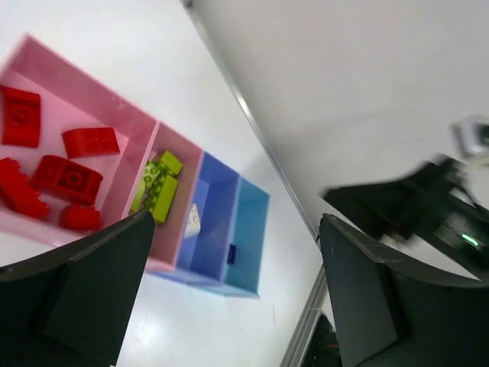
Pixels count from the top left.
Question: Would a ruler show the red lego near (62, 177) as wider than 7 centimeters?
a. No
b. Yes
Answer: a

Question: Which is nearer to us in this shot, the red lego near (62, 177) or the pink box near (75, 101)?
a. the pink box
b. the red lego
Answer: b

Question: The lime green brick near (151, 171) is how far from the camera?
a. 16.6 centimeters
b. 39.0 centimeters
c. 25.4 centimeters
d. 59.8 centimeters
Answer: b

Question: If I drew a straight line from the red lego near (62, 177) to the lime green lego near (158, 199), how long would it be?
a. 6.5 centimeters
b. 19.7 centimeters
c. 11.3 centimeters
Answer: c

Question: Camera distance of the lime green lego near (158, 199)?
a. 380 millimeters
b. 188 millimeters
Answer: a

